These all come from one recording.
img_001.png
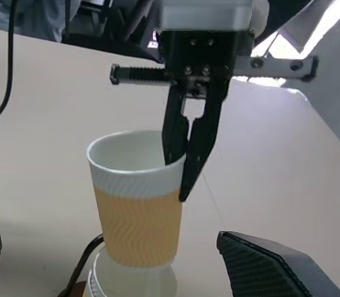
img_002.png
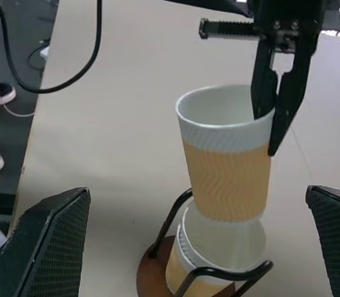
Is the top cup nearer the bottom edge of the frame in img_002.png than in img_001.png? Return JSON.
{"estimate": "no"}

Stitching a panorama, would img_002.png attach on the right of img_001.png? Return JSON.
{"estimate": "no"}

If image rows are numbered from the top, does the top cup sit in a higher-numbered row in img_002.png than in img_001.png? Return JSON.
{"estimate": "no"}

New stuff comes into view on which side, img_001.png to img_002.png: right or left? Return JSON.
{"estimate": "left"}

